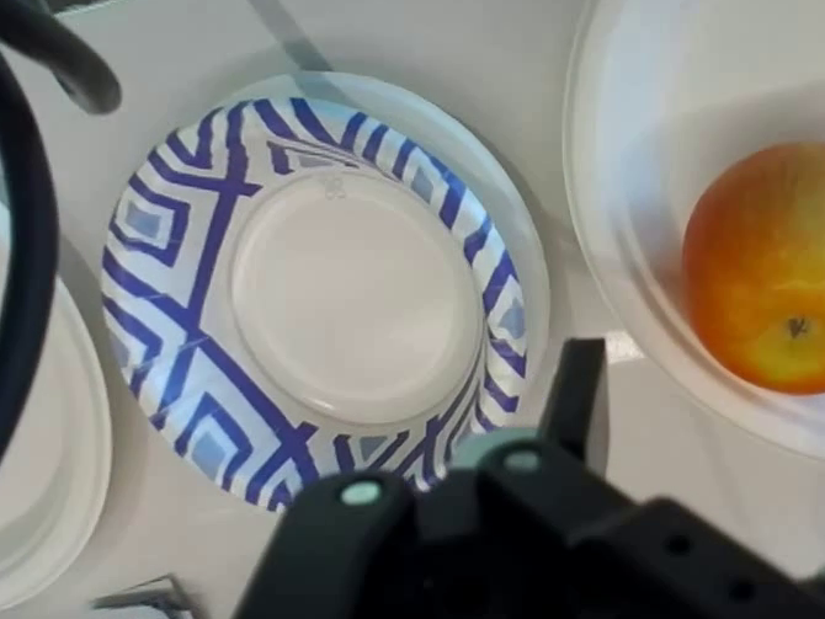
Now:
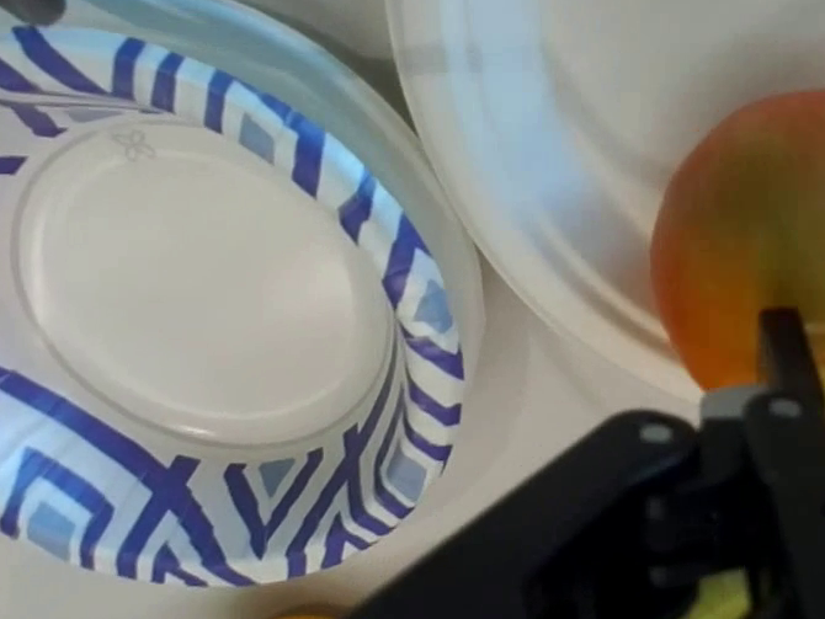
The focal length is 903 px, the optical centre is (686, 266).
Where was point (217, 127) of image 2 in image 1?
[399, 175]
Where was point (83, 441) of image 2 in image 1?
[242, 397]
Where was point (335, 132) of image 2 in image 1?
[472, 188]
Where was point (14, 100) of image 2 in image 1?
[276, 143]
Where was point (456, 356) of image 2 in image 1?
[522, 358]
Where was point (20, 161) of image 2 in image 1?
[257, 188]
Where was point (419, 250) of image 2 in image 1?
[511, 276]
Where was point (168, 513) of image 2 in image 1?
[289, 460]
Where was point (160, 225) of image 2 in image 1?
[336, 245]
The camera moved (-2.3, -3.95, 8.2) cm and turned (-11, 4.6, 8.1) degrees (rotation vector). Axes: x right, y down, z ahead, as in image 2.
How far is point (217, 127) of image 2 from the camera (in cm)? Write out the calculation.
In image 1: (399, 175)
Lens distortion: small
Corrected for the turn = (399, 175) rotated by (11, -4.6, -8.1) degrees = (282, 39)
Shift in y = 39 - 127 = -88 px
Pixels from centre = 39 - 266 = -227 px
Depth = (focal length * move down - pixels from centre * move ahead) / shift = (903 * (-3.95) - (-227) * 8.2) / (-88) = (-3566.85 - (-1861.4)) / (-88) = -1705.45 / (-88) = 19.4 cm
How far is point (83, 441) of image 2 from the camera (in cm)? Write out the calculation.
In image 1: (242, 397)
Lens distortion: small
Corrected for the turn = (242, 397) rotated by (11, -4.6, -8.1) degrees = (168, 293)
Shift in y = 293 - 441 = -148 px
Pixels from centre = 293 - 266 = 27 px
Depth = (focal length * move down - pixels from centre * move ahead) / shift = (903 * (-3.95) - 27 * 8.2) / (-148) = (-3566.85 - 221.4) / (-148) = -3788.25 / (-148) = 25.6 cm
